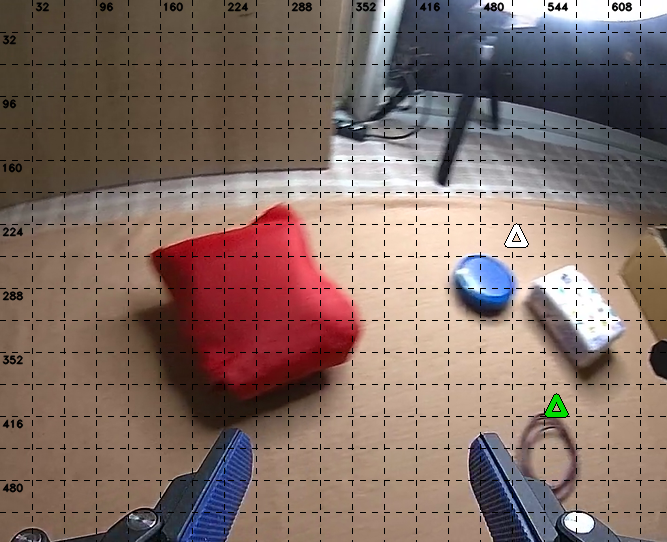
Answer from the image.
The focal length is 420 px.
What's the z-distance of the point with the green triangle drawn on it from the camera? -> 0.244 m
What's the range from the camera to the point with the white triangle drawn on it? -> 0.351 m
